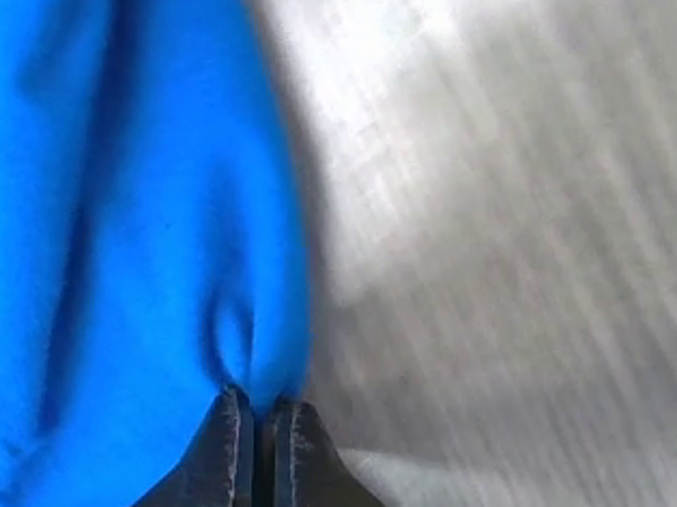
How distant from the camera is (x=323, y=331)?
0.143 m

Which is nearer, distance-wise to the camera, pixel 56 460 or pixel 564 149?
pixel 564 149

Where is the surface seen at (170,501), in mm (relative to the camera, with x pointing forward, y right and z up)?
(90, -18, -27)

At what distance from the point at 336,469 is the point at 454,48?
0.203ft

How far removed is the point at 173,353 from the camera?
13.8 cm

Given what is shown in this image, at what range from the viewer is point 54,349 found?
14.0 centimetres

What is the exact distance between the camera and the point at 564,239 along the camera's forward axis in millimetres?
127

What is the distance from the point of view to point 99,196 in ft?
0.436

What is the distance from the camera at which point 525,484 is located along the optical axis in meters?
0.142

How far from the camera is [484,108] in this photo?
0.410 ft

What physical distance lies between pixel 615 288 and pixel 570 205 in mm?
14

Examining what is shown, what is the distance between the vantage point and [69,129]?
0.420ft

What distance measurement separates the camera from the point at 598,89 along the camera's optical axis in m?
0.120

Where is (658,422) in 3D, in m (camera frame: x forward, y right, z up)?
(0.132, 0.050, -0.026)

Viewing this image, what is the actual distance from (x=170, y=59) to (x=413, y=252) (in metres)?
0.048

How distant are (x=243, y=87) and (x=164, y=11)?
0.63 inches

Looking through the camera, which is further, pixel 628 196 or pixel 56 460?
pixel 56 460

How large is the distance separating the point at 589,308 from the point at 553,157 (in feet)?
0.078

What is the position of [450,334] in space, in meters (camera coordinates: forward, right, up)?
(0.137, 0.018, -0.013)

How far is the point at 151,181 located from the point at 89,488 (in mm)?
59
